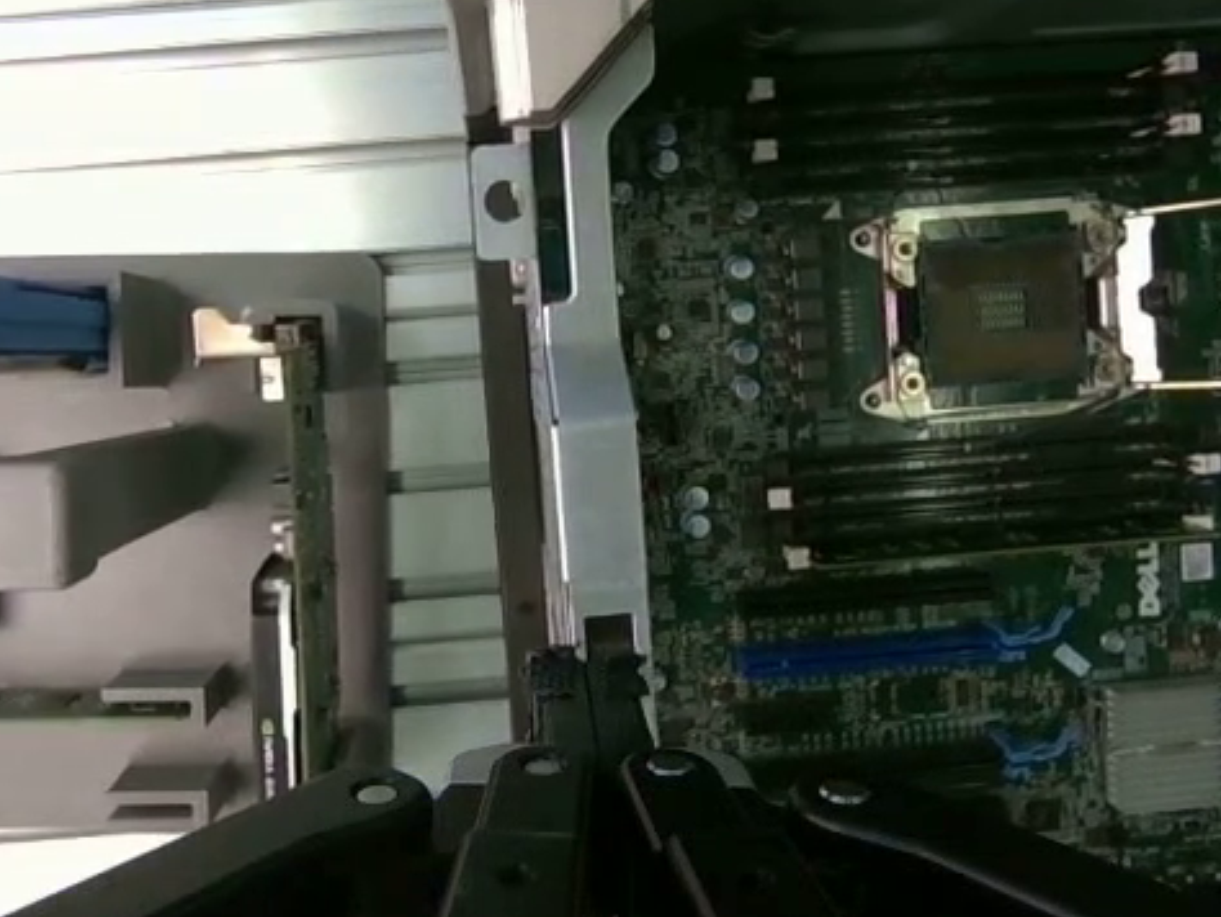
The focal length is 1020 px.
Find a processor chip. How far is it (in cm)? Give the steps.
Location: (1003, 302)
Opposite edges: (921, 310), (1086, 306)
Span in the image = √((1086 − 921)² + (310 − 306)²) = 165 px
Real span ≈ 5.8 cm
Distance from the camera = focal length × real span ÷ span in the image = 1020 × 5.8 ÷ 165 = 35.9 cm
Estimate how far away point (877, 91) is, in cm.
34.6
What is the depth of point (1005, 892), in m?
0.087
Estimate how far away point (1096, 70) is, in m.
0.346
